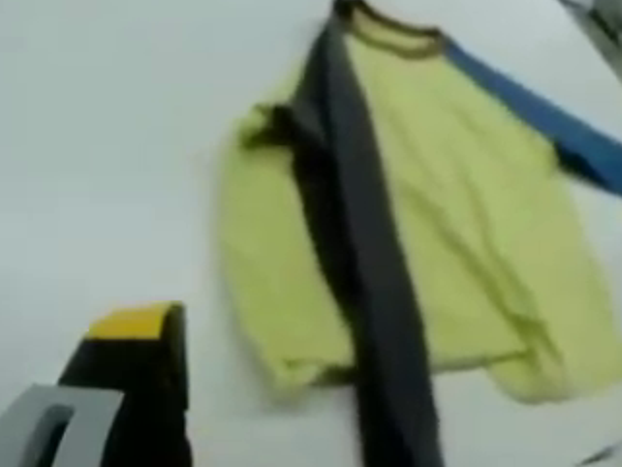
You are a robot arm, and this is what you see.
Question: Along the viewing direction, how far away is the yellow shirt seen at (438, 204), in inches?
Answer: approximately 12.4 inches

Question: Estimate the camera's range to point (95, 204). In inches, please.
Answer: approximately 9.9 inches

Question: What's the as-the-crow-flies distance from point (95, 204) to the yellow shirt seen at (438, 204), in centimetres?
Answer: approximately 25.6 centimetres

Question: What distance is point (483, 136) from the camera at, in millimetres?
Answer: approximately 376 millimetres

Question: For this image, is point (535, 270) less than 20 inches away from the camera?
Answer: yep

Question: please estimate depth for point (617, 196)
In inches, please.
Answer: approximately 15.6 inches

